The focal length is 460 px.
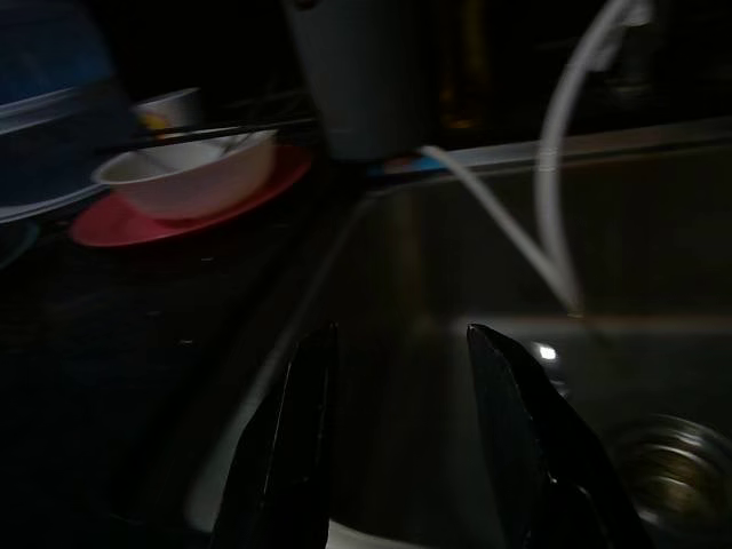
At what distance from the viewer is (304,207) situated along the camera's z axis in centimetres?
38.2

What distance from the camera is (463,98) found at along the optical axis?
46.7 centimetres

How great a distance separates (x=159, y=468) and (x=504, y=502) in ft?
0.543

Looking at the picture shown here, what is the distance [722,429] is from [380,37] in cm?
45.3

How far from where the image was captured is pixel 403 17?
1.293 ft

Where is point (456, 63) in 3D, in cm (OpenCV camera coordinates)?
(8.9, -19.4, 44.5)

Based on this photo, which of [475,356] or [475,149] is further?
[475,149]

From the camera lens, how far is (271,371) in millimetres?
268

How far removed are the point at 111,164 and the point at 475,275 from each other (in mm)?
372

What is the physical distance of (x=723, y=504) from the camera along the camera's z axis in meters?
0.363

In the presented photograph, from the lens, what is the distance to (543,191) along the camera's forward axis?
323 millimetres

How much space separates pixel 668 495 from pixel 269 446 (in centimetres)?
43.9

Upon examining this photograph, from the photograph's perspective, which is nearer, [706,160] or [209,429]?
[209,429]

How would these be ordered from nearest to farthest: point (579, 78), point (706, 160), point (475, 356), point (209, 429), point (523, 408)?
1. point (523, 408)
2. point (475, 356)
3. point (209, 429)
4. point (579, 78)
5. point (706, 160)

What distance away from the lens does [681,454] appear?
1.281ft

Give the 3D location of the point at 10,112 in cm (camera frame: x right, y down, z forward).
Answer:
(-35.7, -15.2, 46.3)

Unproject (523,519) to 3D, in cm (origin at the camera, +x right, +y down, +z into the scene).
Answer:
(2.4, 3.9, 6.9)

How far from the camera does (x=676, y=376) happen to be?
44.1 centimetres

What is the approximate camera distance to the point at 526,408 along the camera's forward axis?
0.251 feet

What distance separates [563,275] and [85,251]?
0.388 meters

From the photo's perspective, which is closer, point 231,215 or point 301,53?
point 231,215

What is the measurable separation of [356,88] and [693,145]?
1.002ft

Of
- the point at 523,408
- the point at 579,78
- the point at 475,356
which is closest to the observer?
the point at 523,408
